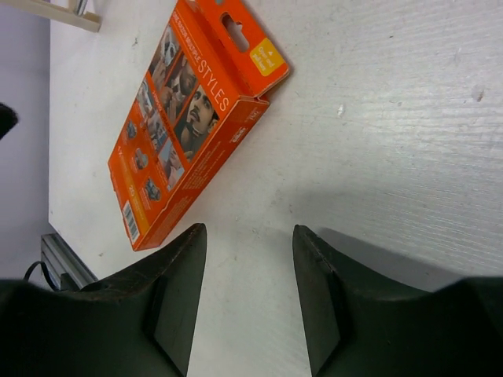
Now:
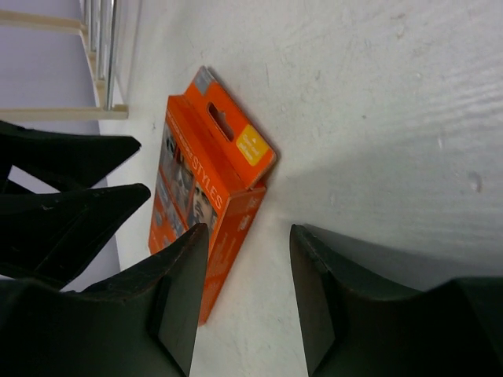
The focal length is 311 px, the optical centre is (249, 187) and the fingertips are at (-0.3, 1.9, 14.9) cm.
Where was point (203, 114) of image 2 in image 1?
[215, 24]
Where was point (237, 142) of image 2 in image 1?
[251, 53]
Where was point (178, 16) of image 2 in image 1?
out of view
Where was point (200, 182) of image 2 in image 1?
[203, 86]
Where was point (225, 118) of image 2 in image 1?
[240, 30]
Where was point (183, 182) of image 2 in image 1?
[180, 88]
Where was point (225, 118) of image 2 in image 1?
[241, 30]
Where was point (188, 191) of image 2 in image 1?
[184, 96]
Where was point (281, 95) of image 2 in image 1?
[308, 13]
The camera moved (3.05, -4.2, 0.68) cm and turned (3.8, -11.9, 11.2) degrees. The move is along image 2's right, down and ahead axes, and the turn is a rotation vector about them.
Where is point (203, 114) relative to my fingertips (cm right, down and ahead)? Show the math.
Match in image 1: (215, 24)
Lens distortion: small
Without the rotation = (215, 24) rotated by (-3.8, 11.9, -11.2) degrees = (252, 54)
Shift in y = 54 - 114 = -60 px
Pixels from centre = 54 - 187 = -133 px
Depth = (focal length × move down - pixels from centre × move ahead) / shift = (311 × (-4.2) - (-133) × 0.68) / (-60) = (-1306.2 - (-90.44)) / (-60) = -1215.76 / (-60) = 20.3 cm
Right of the camera = (x - centre x) × depth / focal length = (203 - 249) × 20.3 / 311 = -3.0 cm
Down from the camera = (y - centre y) × depth / focal length = (114 - 187) × 20.3 / 311 = -4.8 cm
From the fingertips = (right, down, depth) - fingertips = (-3.0, -4.8, 20.3) - (-0.3, 1.9, 14.9) = (-2.7, -6.7, 5.4) cm
Between the fingers? no
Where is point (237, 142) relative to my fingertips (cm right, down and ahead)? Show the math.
Match in image 1: (251, 53)
Lens distortion: small
Without the rotation = (251, 53) rotated by (-3.8, 11.9, -11.2) degrees = (291, 71)
Shift in y = 71 - 142 = -71 px
Pixels from centre = 71 - 187 = -116 px
Depth = (focal length × move down - pixels from centre × move ahead) / shift = (311 × (-4.2) - (-116) × 0.68) / (-71) = (-1306.2 - (-78.88)) / (-71) = -1227.32 / (-71) = 17.3 cm
Right of the camera = (x - centre x) × depth / focal length = (237 - 249) × 17.3 / 311 = -0.7 cm
Down from the camera = (y - centre y) × depth / focal length = (142 - 187) × 17.3 / 311 = -2.5 cm
From the fingertips = (right, down, depth) - fingertips = (-0.7, -2.5, 17.3) - (-0.3, 1.9, 14.9) = (-0.4, -4.4, 2.4) cm
Between the fingers? no
